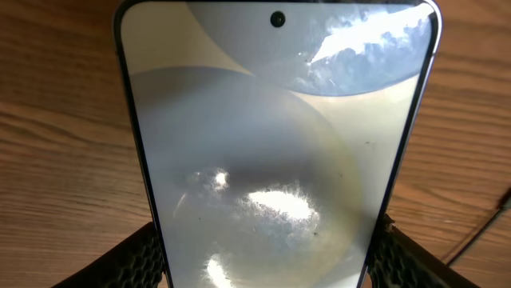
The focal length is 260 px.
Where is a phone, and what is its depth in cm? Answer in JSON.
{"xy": [274, 86], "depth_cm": 6.3}
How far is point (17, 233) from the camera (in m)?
0.16
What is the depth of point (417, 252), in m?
0.07
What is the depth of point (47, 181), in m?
0.14
